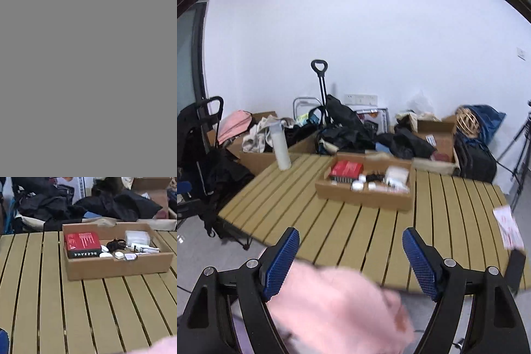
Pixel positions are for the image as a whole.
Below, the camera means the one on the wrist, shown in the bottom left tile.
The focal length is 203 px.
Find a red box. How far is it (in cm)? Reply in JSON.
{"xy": [82, 245], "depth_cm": 63.0}
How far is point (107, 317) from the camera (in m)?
0.463
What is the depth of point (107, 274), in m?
0.564
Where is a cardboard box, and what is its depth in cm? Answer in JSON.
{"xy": [117, 266], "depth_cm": 55.3}
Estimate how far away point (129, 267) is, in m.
0.564
